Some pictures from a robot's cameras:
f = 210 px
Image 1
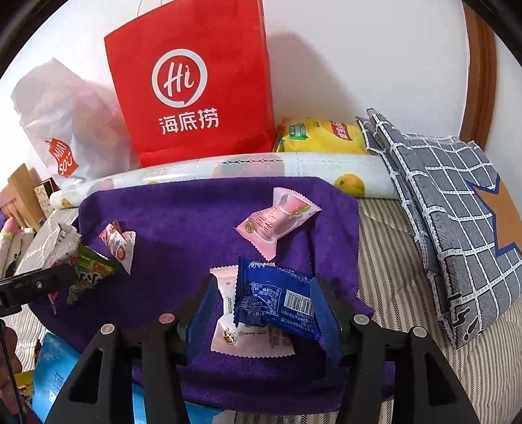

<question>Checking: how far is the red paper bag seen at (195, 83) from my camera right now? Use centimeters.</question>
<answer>21.7 cm</answer>
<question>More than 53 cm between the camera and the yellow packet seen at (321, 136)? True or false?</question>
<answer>False</answer>
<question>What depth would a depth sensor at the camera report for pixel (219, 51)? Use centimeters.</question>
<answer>18.6 cm</answer>
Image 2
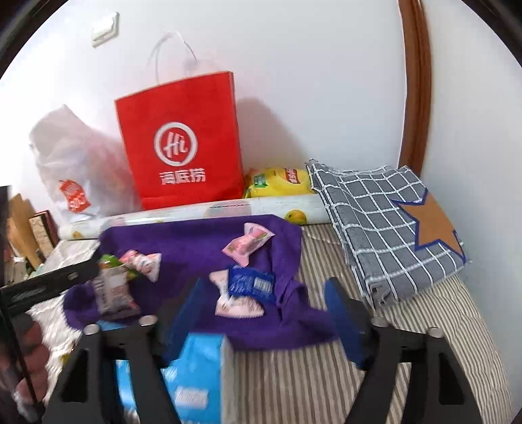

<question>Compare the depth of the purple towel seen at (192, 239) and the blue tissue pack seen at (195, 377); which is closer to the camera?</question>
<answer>The blue tissue pack</answer>
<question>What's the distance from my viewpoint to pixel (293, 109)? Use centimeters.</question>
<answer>43.7 cm</answer>
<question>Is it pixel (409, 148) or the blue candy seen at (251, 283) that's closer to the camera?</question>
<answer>The blue candy seen at (251, 283)</answer>
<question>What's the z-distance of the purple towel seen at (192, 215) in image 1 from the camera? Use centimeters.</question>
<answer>23.0 cm</answer>
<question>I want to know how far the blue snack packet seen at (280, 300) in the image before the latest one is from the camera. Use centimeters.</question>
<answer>12.4 cm</answer>
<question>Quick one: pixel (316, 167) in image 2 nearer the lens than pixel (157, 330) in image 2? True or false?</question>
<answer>False</answer>
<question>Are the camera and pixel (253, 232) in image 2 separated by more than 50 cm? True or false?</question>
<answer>False</answer>
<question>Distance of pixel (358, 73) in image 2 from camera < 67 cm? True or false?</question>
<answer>True</answer>
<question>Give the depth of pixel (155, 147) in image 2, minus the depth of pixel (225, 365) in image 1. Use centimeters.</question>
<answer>23.2 cm</answer>
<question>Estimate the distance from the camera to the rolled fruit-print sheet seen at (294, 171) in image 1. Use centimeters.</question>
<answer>22.7 cm</answer>
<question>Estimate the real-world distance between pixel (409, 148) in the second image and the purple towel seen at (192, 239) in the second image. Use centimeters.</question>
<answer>58.3 cm</answer>
